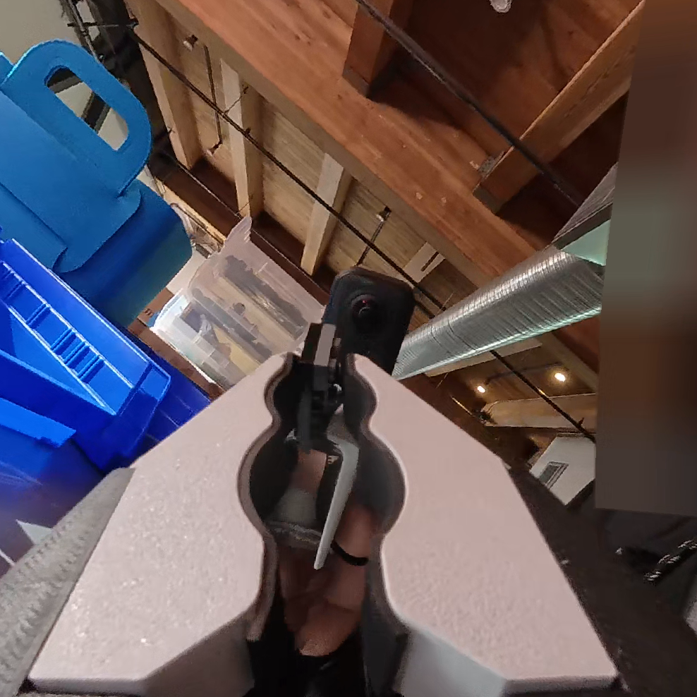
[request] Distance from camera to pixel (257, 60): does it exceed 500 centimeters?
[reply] No.
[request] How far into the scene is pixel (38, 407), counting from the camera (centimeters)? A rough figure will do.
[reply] 39 centimeters.
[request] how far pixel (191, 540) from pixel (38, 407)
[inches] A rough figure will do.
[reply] 15 inches.
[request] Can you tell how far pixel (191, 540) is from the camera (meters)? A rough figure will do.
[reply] 0.08 meters.
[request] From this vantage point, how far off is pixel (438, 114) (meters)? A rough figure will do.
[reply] 4.34 meters.
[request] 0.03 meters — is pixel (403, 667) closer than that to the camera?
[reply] No.
